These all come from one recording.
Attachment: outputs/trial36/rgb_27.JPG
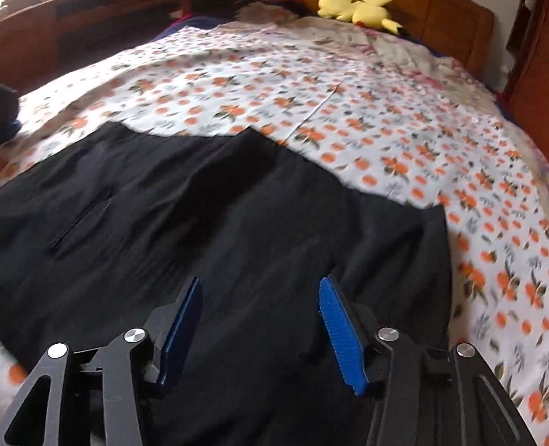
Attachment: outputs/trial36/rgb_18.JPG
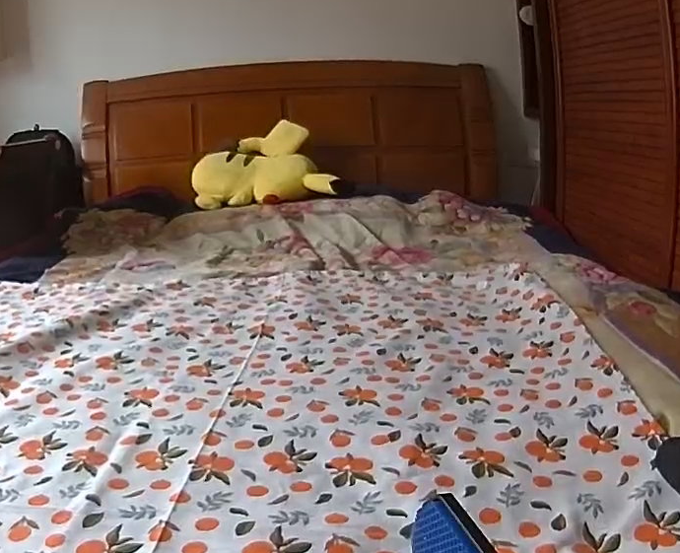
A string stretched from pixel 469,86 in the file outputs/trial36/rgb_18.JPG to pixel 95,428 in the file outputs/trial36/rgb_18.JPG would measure 1.908 m.
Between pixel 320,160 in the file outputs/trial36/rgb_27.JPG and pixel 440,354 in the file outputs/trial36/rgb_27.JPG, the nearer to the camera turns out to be pixel 440,354 in the file outputs/trial36/rgb_27.JPG.
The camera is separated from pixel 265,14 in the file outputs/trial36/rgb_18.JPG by 2.117 m.
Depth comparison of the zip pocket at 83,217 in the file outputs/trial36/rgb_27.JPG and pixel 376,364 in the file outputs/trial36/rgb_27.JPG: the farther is the zip pocket at 83,217 in the file outputs/trial36/rgb_27.JPG.
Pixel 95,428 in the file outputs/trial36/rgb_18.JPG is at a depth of 0.652 m.
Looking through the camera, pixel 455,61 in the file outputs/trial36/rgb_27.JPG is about 1.079 m away.
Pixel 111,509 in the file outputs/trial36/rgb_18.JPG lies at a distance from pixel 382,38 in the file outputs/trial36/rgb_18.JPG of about 2.035 m.
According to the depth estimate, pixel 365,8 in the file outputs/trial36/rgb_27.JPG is 1.096 m from the camera.
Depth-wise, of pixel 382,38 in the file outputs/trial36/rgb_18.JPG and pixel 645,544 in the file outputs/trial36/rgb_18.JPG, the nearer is pixel 645,544 in the file outputs/trial36/rgb_18.JPG.
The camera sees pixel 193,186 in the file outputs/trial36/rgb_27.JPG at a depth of 0.240 m.
